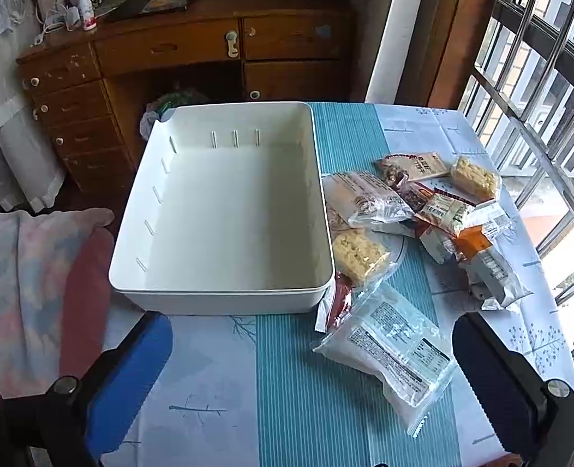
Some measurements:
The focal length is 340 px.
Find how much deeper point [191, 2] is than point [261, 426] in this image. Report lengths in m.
Around 0.53 m
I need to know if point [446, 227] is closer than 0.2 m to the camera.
No
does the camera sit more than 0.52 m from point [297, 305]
No
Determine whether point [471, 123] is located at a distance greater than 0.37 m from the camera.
Yes
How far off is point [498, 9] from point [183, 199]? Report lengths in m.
Around 0.80 m
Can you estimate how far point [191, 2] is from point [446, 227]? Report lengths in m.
Around 0.99 m
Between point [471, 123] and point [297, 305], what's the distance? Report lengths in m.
Around 0.80 m
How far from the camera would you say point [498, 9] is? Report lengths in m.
Around 0.54 m
